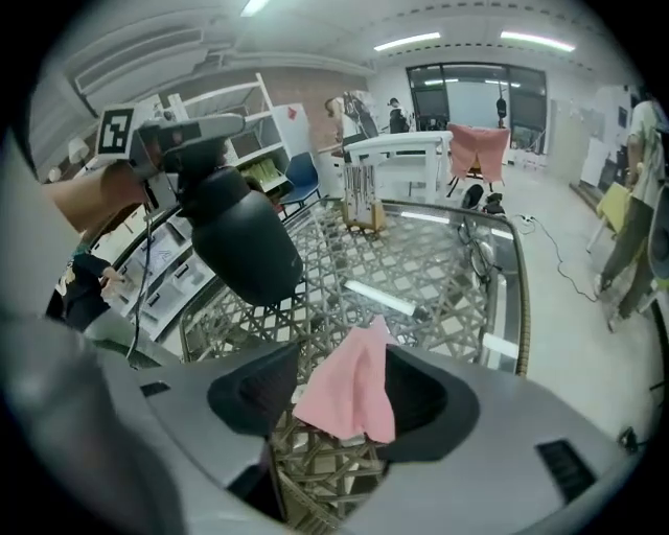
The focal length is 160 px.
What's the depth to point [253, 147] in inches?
Somewhere near 70.5 inches.

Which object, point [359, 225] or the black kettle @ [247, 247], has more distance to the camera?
Point [359, 225].

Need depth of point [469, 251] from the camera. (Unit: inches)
Estimated at 8.9 inches.

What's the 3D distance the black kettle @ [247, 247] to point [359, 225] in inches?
Estimated: 10.4 inches.

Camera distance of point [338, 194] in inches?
The depth is 99.5 inches.

